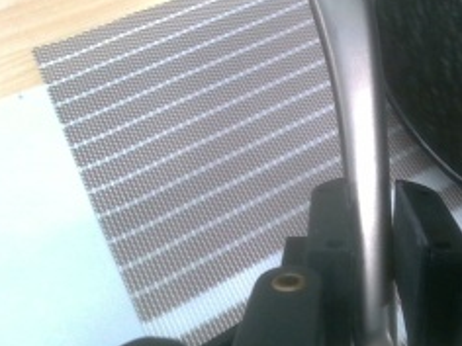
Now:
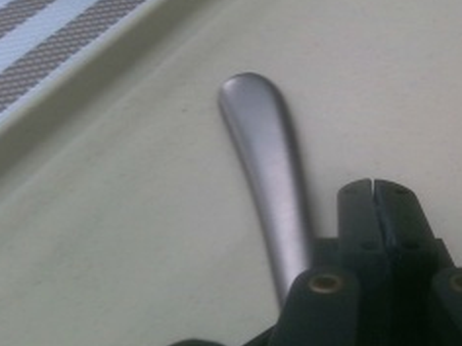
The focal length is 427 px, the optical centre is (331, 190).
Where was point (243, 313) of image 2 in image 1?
out of view
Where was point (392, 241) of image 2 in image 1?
on the gripper
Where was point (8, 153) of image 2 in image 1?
out of view
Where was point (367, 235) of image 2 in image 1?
on the gripper
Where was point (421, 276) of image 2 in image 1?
on the gripper
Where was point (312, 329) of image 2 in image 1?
on the gripper
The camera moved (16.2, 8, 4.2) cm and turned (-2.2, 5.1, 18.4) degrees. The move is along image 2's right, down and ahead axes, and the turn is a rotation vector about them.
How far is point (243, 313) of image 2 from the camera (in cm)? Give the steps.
In image 1: out of view, so can't triangulate
Depth ~ 10.8 cm
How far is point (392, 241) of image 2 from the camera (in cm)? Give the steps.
In image 1: it moves with the camera, so can't triangulate
Depth ~ 7.9 cm
